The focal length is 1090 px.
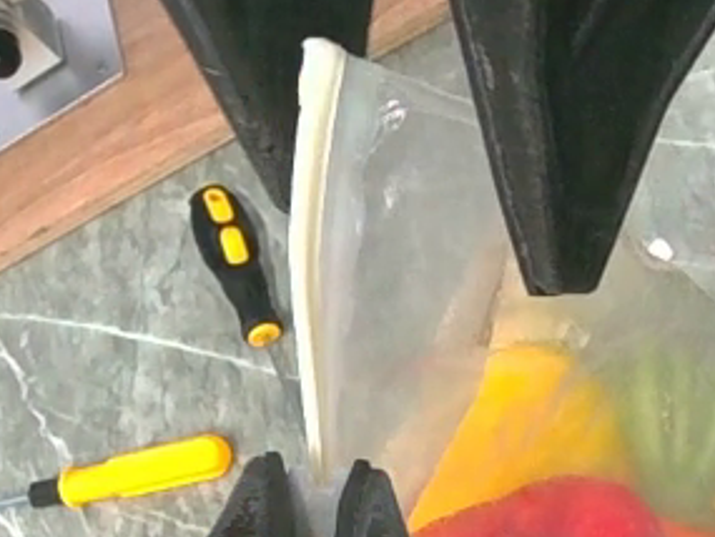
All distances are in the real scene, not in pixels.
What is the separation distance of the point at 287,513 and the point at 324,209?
0.050m

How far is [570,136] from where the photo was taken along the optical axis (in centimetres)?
13.2

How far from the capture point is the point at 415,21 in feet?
1.674

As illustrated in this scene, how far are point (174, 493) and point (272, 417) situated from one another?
5.5 centimetres

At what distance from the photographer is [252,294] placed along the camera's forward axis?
474 millimetres

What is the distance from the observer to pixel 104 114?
0.573m

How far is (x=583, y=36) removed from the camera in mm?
125

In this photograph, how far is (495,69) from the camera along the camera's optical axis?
0.125 metres

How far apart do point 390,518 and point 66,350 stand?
438 mm

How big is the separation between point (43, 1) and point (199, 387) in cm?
26.9

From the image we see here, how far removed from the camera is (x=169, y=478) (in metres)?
0.456

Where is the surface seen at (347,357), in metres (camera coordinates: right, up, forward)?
(-0.001, -0.013, 0.157)

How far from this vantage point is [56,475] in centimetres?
48.5

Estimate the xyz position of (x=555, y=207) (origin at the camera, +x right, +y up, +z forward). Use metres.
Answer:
(0.025, 0.007, 0.136)

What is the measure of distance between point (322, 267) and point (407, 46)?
0.377 metres

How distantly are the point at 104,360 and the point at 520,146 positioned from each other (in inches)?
16.28

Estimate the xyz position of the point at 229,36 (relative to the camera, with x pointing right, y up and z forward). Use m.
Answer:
(-0.018, 0.033, 0.159)

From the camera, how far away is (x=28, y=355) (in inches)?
21.26
